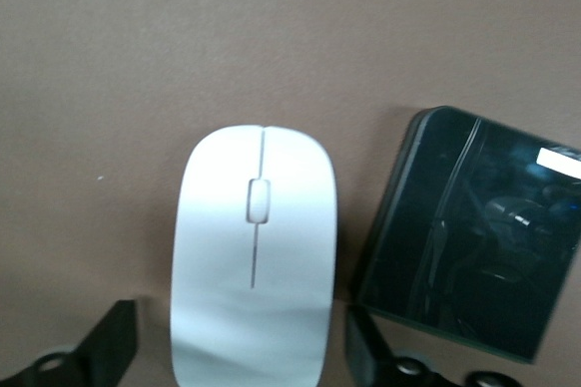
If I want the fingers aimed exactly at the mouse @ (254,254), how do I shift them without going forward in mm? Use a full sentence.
To center the mouse @ (254,254) on the tool axis, the gripper moves 7 millimetres right and 34 millimetres up.
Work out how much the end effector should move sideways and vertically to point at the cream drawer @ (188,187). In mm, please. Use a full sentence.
This image doesn't seem to have a cream drawer in it.
